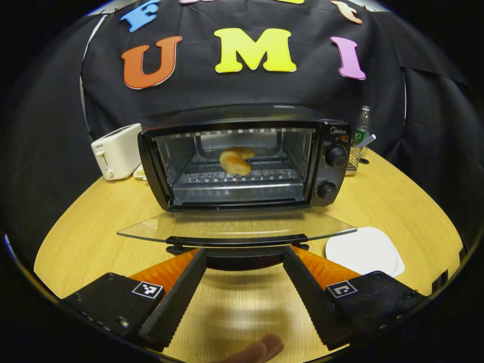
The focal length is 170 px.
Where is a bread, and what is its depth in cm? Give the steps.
Position in the image: (235, 160)
Edges: (220, 155), (249, 163)
Span in pixels = √((249 − 220)² + (163 − 155)²) = 30 px
Physical span ≈ 6.1 cm
Depth = focal length × physical span ÷ span in pixels = 170 × 6.1 ÷ 30 = 34.6 cm
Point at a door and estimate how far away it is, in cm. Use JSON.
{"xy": [236, 228], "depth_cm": 28.8}
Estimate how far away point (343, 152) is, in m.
0.228
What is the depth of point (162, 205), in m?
0.300
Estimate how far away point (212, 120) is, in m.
0.222
